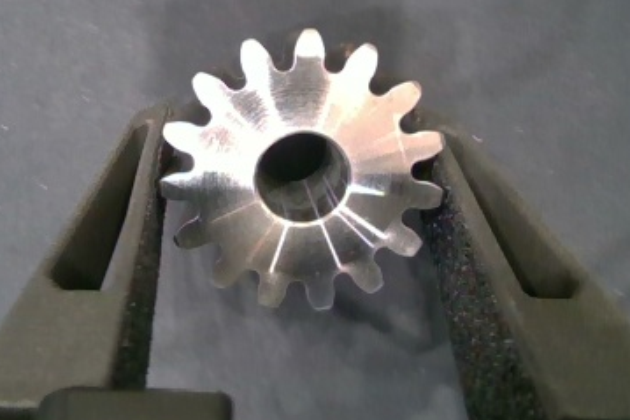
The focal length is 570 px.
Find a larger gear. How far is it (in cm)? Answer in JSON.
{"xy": [299, 185], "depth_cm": 12.2}
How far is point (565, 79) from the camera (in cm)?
13.8
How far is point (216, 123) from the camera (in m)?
0.103
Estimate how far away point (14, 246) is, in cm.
15.1
